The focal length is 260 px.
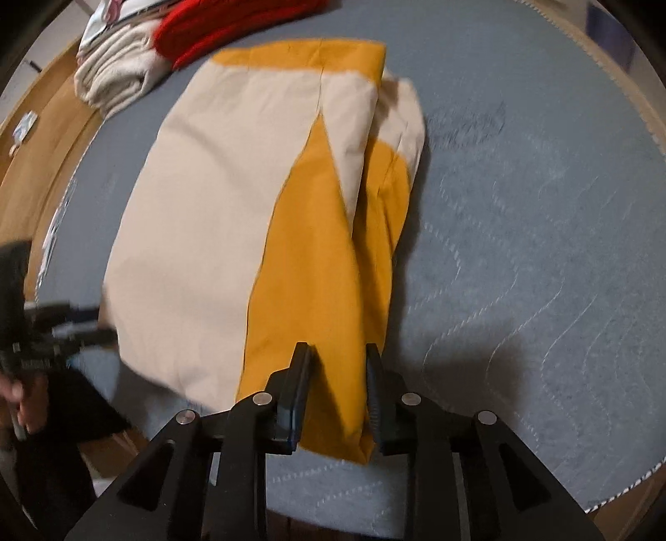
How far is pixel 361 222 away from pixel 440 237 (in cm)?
9.1

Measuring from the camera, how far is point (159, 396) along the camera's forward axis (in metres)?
0.233

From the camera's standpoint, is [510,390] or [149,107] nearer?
[510,390]

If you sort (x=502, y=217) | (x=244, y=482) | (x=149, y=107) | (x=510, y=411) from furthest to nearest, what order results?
(x=149, y=107) → (x=502, y=217) → (x=510, y=411) → (x=244, y=482)

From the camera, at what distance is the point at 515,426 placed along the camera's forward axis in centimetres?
14.5

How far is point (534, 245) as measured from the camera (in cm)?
17.6

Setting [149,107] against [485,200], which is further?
[149,107]

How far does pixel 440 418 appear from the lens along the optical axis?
6.6 cm

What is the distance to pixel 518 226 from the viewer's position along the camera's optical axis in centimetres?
18.4

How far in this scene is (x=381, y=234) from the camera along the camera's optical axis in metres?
0.146

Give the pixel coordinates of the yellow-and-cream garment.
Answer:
(267, 208)

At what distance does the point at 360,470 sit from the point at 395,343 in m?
0.113

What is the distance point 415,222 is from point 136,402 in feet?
1.313

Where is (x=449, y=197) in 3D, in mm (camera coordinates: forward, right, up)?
(208, 105, 76)

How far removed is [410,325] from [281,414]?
0.465 ft

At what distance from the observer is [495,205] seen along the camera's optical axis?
0.637 ft

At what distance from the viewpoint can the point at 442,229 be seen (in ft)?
0.665

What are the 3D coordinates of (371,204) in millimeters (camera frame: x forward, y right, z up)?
(150, 23, 47)
